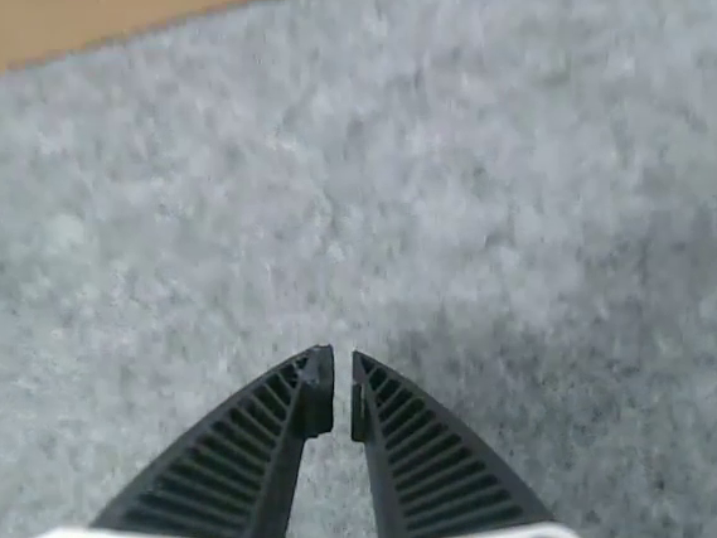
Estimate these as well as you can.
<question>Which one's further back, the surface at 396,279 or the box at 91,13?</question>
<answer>the box at 91,13</answer>
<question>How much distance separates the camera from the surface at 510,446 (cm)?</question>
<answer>roughly 15.8 cm</answer>
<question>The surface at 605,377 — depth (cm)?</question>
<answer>roughly 16.2 cm</answer>
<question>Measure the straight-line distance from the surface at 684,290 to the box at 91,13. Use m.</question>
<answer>roughly 0.237 m</answer>
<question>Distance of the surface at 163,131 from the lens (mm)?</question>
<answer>roughly 215 mm</answer>
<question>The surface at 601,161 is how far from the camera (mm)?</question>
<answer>roughly 190 mm</answer>
